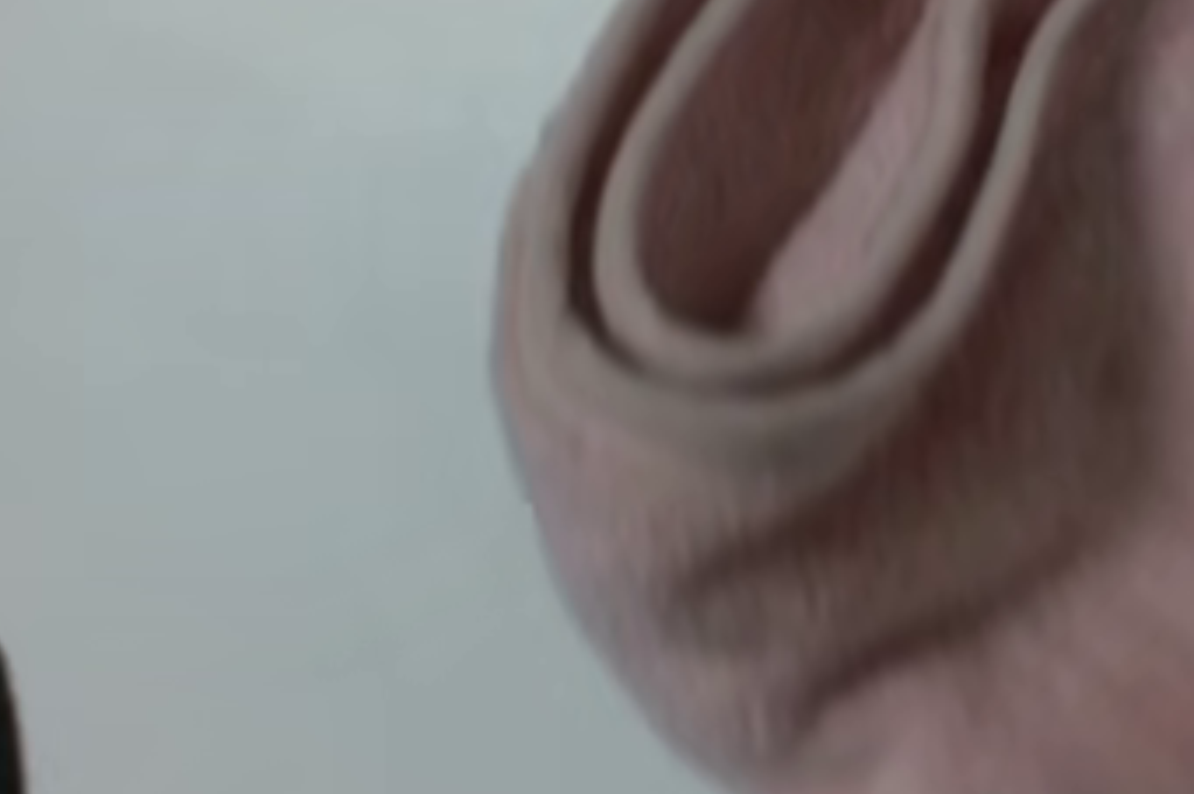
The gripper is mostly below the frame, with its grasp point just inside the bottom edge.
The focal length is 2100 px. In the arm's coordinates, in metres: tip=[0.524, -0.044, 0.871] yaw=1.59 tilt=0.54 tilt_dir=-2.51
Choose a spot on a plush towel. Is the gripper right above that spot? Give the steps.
Plush towel: at (1188, 274)
Spot straight below the gripper: (1173, 538)
Gap right in the image ≈ 0.003 m
Gap up in the image ≈ 0.031 m
Image right, in the arm's axes = (cos(yaw), sin(yaw)) = (cos(1.59), sin(1.59)) = (-0.019, 1.000)
Image up, in the arm's axes = (-sin(yaw), cos(yaw)) = (-1.000, -0.019)
Move = gap right * image right + gap up * image up = 0.003 * (-0.019, 1.000) + 0.031 * (-1.000, -0.019) = (-0.031, 0.002) m
New position = tip + move = (0.524, -0.044) + (-0.031, 0.002) = (0.493, -0.042) m
Distance to move = sqrt((-0.031)^2 + 0.002^2) = 0.031 m
Lined up (within 0.02 m)? 0.031 >= 0.02, so no
